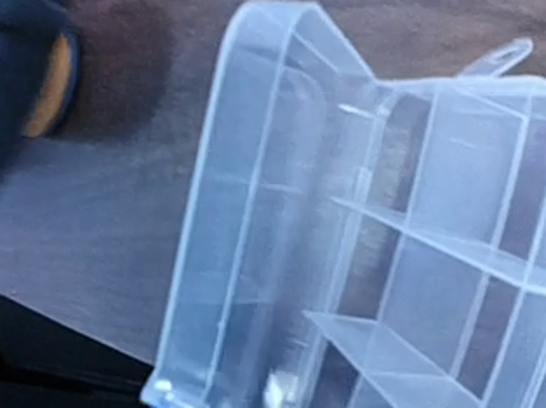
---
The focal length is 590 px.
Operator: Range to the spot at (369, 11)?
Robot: 5.5 inches
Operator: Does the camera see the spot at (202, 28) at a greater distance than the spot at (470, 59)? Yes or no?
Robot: Yes
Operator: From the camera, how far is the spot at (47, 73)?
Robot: 2.6 inches
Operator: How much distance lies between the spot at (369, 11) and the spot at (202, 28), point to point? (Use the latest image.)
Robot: 2.4 inches
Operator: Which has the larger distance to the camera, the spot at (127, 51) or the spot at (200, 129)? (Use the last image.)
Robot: The spot at (127, 51)
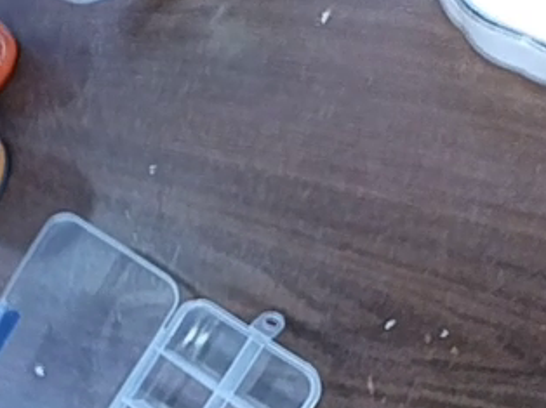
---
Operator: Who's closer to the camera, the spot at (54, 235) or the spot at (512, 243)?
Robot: The spot at (512, 243)
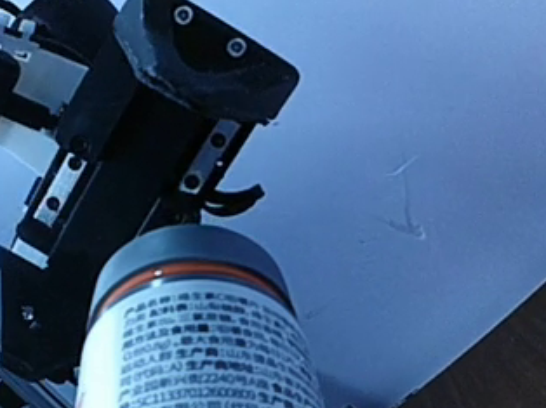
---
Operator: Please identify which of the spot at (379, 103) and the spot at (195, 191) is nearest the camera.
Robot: The spot at (195, 191)
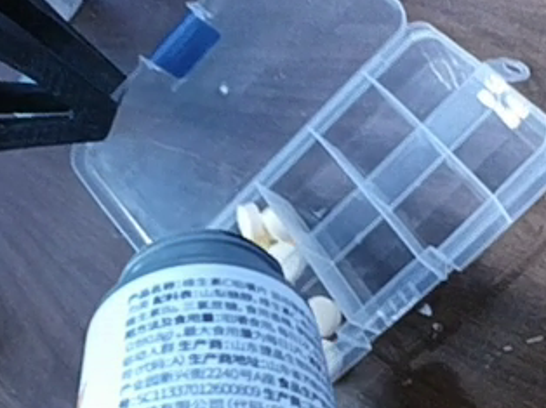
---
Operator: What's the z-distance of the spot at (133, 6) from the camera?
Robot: 12.8 inches
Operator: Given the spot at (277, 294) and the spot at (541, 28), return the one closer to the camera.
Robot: The spot at (277, 294)
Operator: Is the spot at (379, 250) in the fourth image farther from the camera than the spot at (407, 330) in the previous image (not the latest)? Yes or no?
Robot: No
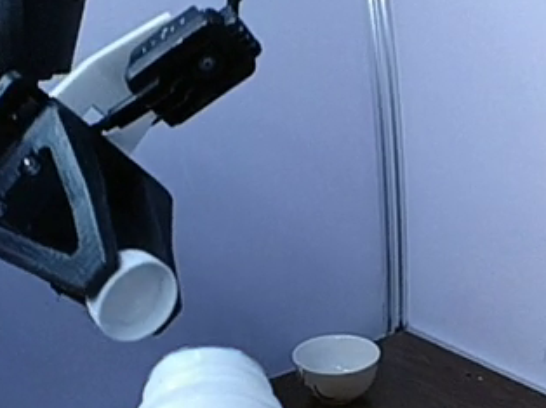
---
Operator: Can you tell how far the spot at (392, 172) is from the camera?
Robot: 38.3 inches
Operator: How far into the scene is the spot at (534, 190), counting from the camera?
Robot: 29.2 inches
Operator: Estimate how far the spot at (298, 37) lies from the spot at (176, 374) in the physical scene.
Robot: 31.9 inches
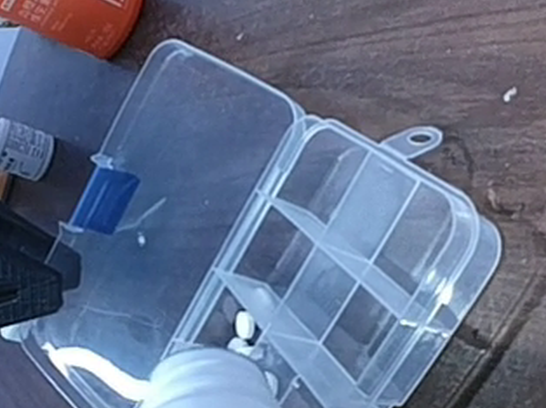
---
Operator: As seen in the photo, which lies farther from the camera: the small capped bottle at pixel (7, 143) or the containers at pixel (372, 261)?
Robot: The small capped bottle
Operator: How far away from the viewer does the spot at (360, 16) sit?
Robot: 7.1 inches
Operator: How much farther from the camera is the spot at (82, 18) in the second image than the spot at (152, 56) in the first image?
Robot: 5.0 inches
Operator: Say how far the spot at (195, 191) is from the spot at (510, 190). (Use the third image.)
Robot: 22.8 inches
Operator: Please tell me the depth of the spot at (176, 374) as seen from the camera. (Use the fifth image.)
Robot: 4.1 inches
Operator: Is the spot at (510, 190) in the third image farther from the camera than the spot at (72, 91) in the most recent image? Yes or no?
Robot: Yes
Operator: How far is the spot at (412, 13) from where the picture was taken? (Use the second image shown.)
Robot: 10.7 inches
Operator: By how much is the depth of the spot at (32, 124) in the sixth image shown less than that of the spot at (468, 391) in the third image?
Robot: 6.2 inches
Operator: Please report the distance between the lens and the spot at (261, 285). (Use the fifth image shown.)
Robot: 34.6 inches
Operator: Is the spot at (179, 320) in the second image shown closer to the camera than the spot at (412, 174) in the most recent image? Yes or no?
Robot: No
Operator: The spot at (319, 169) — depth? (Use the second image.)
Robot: 10.1 inches
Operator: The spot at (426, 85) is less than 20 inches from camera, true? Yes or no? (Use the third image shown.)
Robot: No
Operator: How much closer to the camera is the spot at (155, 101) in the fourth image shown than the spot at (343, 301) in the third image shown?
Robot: 17.7 inches
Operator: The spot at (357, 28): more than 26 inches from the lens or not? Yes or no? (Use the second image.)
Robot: No
